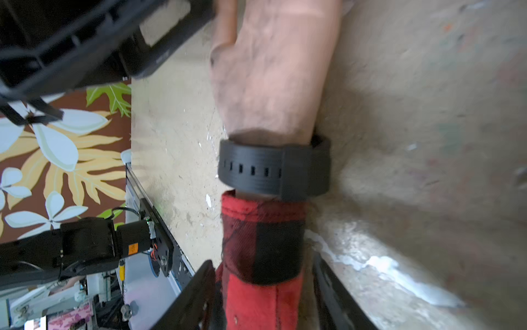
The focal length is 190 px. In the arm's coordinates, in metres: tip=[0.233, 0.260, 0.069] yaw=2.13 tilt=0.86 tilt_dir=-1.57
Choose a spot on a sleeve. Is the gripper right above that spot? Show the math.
Sleeve: pixel (262, 228)
Going straight down, the gripper lands at: (268, 267)
Gap right in the picture: about -0.003 m
Gap up in the picture: about 0.018 m
Picture right, in the arm's axes = (cos(yaw), sin(yaw)) = (cos(2.13), sin(2.13)) = (-0.531, 0.848)
Picture up, in the arm's axes = (-sin(yaw), cos(yaw)) = (-0.848, -0.531)
Move = gap right * picture right + gap up * picture up = -0.003 * (-0.531, 0.848) + 0.018 * (-0.848, -0.531) = (-0.014, -0.012) m
Target = tip + move = (0.233, 0.260) + (-0.014, -0.012) = (0.219, 0.248) m
Distance to move = sqrt((-0.014)^2 + (-0.012)^2) = 0.018 m
Lined up (within 0.02 m)? 0.018 < 0.02, so yes
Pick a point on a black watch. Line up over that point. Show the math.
Black watch: pixel (274, 168)
Going straight down, the gripper lands at: (268, 267)
Gap right in the picture: about 0.006 m
Gap up in the picture: about 0.049 m
Picture right, in the arm's axes = (cos(yaw), sin(yaw)) = (cos(2.13), sin(2.13)) = (-0.531, 0.848)
Picture up, in the arm's axes = (-sin(yaw), cos(yaw)) = (-0.848, -0.531)
Move = gap right * picture right + gap up * picture up = 0.006 * (-0.531, 0.848) + 0.049 * (-0.848, -0.531) = (-0.045, -0.021) m
Target = tip + move = (0.233, 0.260) + (-0.045, -0.021) = (0.188, 0.239) m
Distance to move = sqrt((-0.045)^2 + (-0.021)^2) = 0.050 m
Lined up to begin with (within 0.02 m)? 0.050 >= 0.02, so no
